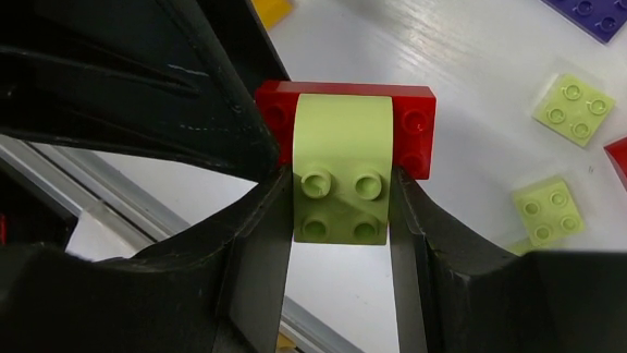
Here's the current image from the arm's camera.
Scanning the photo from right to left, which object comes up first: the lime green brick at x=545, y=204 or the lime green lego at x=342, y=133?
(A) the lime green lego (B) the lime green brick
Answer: B
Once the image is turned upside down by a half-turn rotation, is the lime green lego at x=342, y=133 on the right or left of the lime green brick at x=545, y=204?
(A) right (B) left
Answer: A
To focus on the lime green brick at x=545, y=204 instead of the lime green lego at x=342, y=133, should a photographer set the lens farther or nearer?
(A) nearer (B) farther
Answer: B
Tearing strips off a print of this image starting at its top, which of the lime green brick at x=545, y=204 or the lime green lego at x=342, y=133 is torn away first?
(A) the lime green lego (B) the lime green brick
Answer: A
